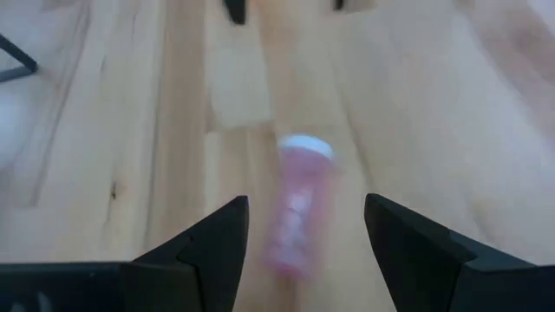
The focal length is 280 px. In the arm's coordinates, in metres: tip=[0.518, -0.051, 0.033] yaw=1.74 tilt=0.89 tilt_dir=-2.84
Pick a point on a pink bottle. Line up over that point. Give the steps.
Pink bottle: pixel (307, 152)
Going straight down, the gripper lands at: (312, 231)
Error right in the picture ≈ -0.001 m
Error up in the picture ≈ 0.044 m
Picture right, in the arm's axes = (cos(yaw), sin(yaw)) = (cos(1.74), sin(1.74)) = (-0.168, 0.986)
Picture up, in the arm's axes = (-sin(yaw), cos(yaw)) = (-0.986, -0.168)
Move = error right · picture right + error up · picture up = -0.001 · (-0.168, 0.986) + 0.044 · (-0.986, -0.168) = (-0.043, -0.008) m
Target = tip + move = (0.518, -0.051) + (-0.043, -0.008) = (0.475, -0.059) m
Distance to move = √((-0.043)² + (-0.008)²) = 0.044 m
Lined up already (within 0.02 m)? 0.044 ≥ 0.02, so no
